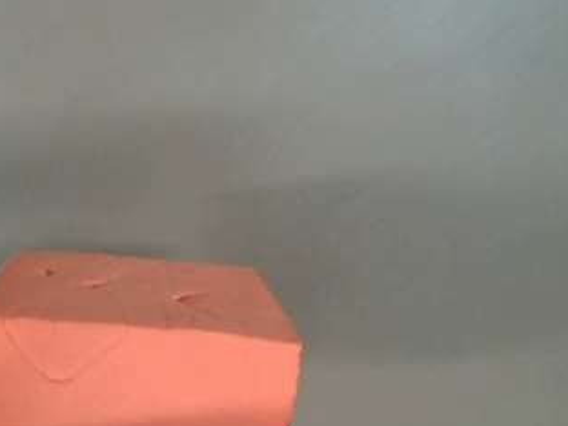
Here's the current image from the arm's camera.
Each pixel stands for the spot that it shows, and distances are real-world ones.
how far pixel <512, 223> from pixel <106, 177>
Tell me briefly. The 3D distance between pixel <512, 223> and pixel <106, 177> comes to 5.7 inches.
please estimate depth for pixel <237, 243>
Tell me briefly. Measured from the camera, pixel <237, 243> is 10.1 inches away.
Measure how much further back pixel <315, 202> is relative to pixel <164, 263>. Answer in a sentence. Subtracting the depth of pixel <164, 263> from that of pixel <315, 202> gives 3.6 inches.
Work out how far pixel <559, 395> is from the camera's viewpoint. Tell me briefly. In camera coordinates, pixel <559, 395> has a depth of 11.0 inches.
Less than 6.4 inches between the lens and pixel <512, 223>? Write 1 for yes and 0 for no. 0
